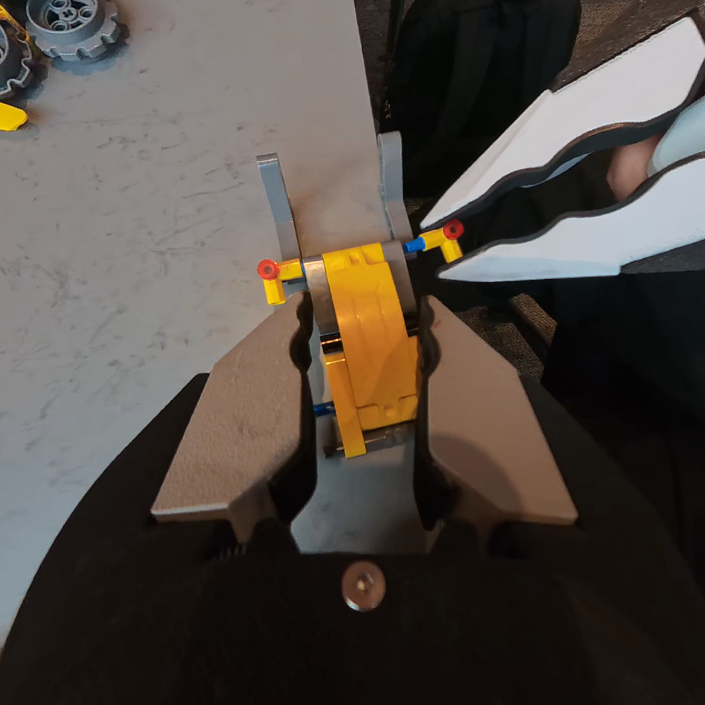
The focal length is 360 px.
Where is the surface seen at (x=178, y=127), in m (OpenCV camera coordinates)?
(-0.081, -0.106, 0.166)

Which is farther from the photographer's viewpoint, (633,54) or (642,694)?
(633,54)

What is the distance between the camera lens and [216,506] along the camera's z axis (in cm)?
6.6

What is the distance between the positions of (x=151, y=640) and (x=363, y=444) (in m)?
0.088

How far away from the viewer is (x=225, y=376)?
0.094 m

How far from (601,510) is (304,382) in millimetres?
67

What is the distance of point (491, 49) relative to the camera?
512 mm

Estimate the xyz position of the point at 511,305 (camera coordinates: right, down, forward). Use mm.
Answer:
(348, -105, 772)

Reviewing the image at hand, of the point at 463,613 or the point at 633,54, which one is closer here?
the point at 463,613

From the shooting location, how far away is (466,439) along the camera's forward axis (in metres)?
0.076

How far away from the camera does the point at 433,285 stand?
0.305 meters

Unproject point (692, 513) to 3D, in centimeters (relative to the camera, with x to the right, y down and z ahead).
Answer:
(23.2, 10.9, 24.4)

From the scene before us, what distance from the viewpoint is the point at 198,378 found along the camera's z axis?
9.3 centimetres

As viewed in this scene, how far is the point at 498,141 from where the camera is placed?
0.130 m

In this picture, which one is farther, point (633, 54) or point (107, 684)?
point (633, 54)

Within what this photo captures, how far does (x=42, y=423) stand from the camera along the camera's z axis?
5.75 inches

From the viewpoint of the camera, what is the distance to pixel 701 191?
106 mm

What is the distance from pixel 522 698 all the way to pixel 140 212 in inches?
7.52

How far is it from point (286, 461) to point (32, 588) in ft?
0.130

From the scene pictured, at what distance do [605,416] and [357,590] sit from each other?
0.299 m

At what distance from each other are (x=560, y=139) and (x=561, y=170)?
50 mm
